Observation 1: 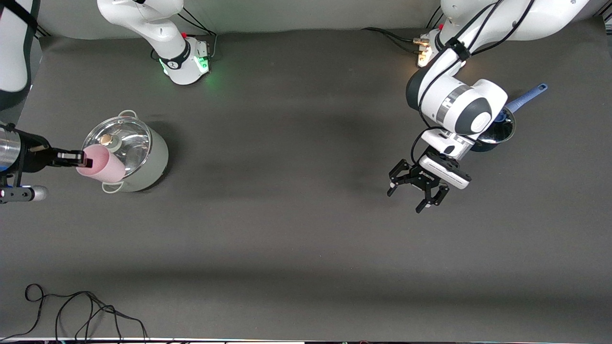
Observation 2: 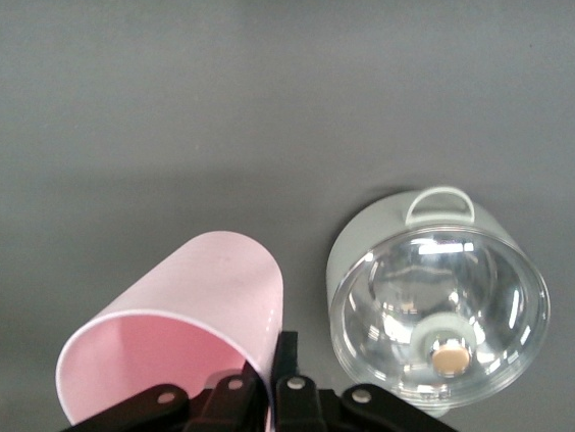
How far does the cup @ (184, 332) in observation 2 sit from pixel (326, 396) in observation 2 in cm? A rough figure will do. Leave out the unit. 10
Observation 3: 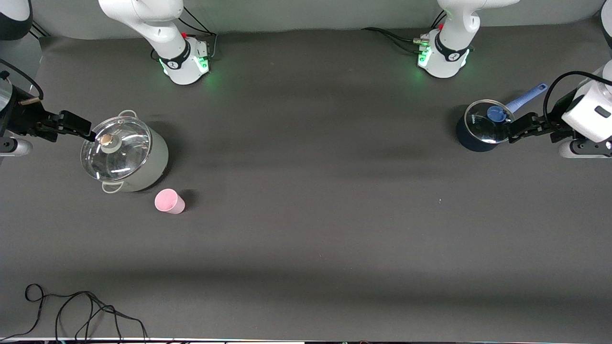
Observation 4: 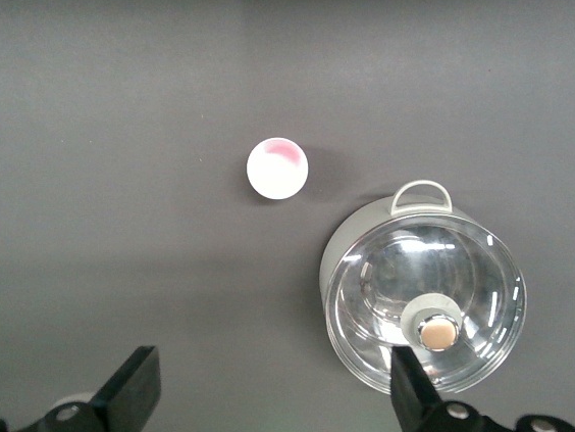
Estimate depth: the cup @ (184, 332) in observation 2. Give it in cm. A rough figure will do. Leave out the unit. 20
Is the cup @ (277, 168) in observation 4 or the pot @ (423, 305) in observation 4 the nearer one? pot
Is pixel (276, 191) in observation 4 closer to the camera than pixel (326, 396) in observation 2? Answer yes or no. no
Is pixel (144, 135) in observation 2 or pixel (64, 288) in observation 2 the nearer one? pixel (144, 135) in observation 2
